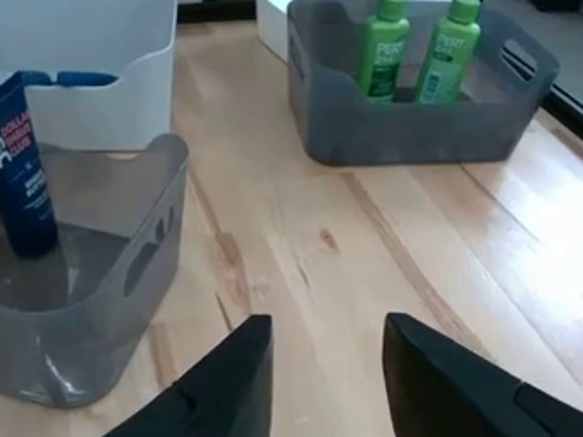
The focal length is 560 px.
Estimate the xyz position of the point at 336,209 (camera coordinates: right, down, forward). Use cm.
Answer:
(3.2, -0.6, 40.3)

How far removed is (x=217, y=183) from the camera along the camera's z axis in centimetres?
41.4

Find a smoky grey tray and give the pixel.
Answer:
[418, 102]

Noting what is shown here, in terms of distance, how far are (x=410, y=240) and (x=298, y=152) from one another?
0.12 m

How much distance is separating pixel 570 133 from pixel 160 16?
0.38 m

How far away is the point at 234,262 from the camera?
352 millimetres

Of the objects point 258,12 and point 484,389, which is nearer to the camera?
point 484,389

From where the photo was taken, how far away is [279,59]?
580mm

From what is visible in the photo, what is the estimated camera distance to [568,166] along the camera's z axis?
0.47 m

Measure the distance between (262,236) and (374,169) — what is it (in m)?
0.12

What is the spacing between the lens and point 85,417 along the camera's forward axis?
0.862ft

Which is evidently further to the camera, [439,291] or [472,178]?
[472,178]

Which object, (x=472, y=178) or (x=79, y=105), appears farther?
(x=472, y=178)

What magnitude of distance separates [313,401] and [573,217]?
260 millimetres

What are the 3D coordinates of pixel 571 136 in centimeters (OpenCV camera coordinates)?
(25.4, -7.4, 51.2)

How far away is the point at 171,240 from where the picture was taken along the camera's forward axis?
30.8 cm

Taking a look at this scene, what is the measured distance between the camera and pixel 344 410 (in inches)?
10.97

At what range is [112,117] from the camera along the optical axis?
404mm
